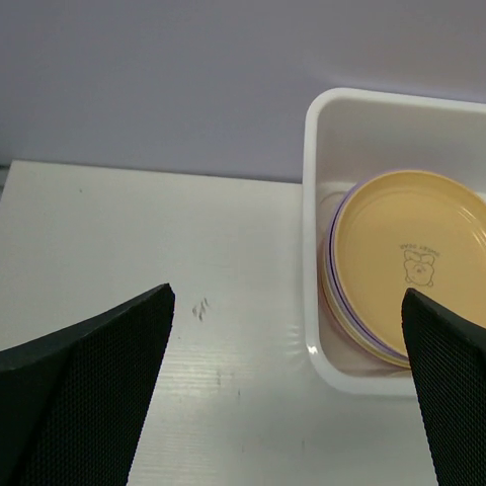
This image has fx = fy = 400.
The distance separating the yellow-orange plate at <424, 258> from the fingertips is twenty-nine centimetres.
